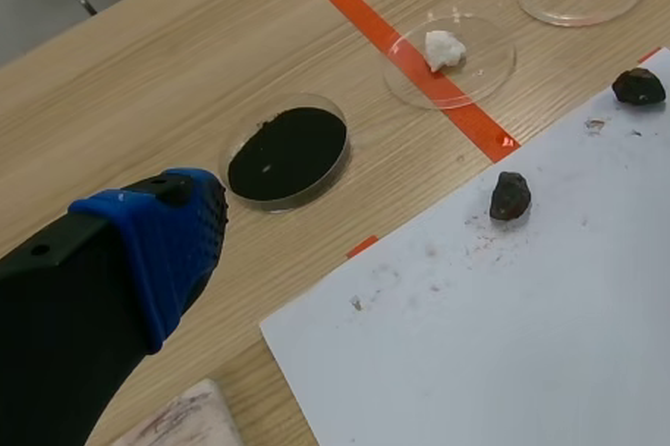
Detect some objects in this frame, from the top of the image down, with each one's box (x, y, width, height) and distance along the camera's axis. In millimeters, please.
- petri dish: [384, 9, 132, 101], 391 mm
- white chunk: [425, 31, 41, 42], 387 mm
- dark rock: [611, 67, 55, 39], 333 mm
- petri dish: [220, 94, 130, 117], 379 mm
- black powder: [227, 107, 120, 94], 379 mm
- dark rock: [490, 172, 42, 50], 309 mm

